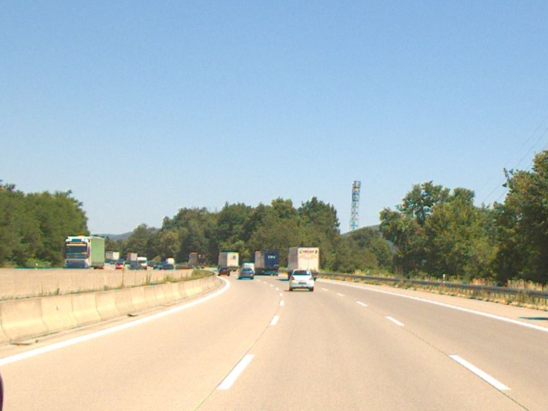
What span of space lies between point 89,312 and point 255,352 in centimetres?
1261

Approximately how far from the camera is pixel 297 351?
2171cm

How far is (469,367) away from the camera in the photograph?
59.0ft

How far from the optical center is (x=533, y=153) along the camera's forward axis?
212 feet

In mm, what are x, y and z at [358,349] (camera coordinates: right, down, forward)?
(1669, 2703, 22369)

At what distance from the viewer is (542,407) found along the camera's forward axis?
12.7 meters

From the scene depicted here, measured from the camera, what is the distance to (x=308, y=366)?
18.6 m

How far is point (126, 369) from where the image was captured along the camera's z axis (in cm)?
1810

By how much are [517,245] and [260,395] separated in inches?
2121

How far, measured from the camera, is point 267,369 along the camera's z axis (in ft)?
58.7

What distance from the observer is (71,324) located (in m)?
29.9

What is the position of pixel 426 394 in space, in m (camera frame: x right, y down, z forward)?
(1.91, 2.26, 14.18)

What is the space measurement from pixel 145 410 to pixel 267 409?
1345mm

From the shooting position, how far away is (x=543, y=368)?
17839 mm

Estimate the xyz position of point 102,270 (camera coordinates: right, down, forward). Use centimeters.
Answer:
(-723, 265, 4893)
